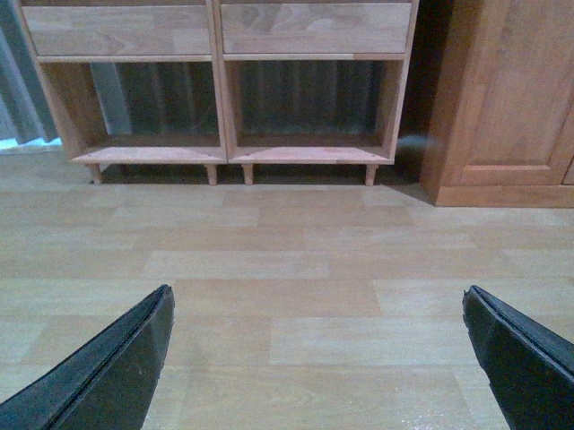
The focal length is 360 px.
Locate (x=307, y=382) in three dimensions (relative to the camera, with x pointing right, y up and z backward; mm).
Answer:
(37, -303, -656)

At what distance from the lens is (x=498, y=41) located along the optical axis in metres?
0.951

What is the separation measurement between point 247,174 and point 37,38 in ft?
2.503

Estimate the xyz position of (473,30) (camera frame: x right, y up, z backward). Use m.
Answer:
(0.499, 0.505, -0.948)

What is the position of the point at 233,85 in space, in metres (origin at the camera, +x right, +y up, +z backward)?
(-0.188, 0.471, -1.255)

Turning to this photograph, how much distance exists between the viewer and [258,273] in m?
0.910

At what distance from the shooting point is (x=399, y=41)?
3.516 ft

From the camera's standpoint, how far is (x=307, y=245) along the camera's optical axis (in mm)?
1005

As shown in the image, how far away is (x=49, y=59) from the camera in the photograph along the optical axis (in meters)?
1.103

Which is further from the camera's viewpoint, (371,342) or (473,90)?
(473,90)

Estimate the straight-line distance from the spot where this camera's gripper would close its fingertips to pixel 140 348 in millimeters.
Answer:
46

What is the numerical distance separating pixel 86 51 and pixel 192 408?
3.516ft

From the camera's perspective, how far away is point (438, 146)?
117.4 centimetres

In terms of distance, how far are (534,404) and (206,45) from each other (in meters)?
1.189

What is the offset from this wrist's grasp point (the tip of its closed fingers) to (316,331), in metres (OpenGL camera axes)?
(0.054, -0.216, -0.659)

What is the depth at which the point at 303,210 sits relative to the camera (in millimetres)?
1166

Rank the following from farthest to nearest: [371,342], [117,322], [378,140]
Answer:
[378,140], [371,342], [117,322]

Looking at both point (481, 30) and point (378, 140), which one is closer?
point (481, 30)

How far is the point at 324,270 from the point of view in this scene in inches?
36.19

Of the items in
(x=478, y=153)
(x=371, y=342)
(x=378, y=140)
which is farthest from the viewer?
(x=378, y=140)

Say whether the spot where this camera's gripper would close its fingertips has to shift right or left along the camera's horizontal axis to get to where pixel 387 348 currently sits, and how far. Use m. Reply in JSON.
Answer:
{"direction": "right", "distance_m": 0.194}

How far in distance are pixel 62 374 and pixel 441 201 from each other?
127.3 cm

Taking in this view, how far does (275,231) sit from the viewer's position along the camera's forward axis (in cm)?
106.5

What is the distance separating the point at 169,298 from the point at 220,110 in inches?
46.56

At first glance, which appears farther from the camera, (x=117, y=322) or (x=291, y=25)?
(x=291, y=25)

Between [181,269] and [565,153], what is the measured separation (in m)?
1.219

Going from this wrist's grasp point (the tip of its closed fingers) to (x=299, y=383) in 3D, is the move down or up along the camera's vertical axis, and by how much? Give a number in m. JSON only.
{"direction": "down", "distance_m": 0.282}
